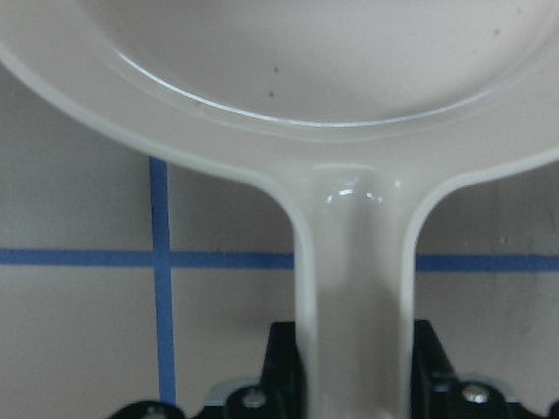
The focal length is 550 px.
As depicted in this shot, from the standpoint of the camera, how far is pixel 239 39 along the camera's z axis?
188mm

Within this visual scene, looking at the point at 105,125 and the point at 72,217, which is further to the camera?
the point at 72,217

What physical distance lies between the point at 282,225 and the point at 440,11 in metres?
0.153

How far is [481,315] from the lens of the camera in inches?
11.76

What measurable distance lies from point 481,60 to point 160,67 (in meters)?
0.106

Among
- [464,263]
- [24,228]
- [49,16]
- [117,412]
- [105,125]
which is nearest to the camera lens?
[117,412]

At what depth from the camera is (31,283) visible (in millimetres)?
322

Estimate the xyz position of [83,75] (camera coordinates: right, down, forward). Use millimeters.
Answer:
(-54, -36, 156)

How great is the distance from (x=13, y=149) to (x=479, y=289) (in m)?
0.273

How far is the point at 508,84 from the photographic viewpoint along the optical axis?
180 mm

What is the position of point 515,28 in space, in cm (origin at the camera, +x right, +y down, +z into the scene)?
(7.8, -6.0, 18.3)

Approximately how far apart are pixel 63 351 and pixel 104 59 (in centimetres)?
20.7

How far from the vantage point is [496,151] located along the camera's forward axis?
149mm

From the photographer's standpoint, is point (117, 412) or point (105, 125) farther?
point (105, 125)

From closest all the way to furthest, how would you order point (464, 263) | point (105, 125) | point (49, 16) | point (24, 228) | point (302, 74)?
point (105, 125) → point (49, 16) → point (302, 74) → point (464, 263) → point (24, 228)

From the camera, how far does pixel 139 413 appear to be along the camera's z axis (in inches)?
4.05

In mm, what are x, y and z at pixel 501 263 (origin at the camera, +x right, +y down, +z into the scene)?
(122, 30, 298)

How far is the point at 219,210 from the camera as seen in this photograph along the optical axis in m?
0.313

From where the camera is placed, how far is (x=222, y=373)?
0.311 meters

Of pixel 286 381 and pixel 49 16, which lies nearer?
pixel 286 381

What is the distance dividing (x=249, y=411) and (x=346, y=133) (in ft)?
0.337

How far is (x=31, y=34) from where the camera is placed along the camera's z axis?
0.152 metres

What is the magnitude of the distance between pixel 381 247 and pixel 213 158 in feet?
0.160
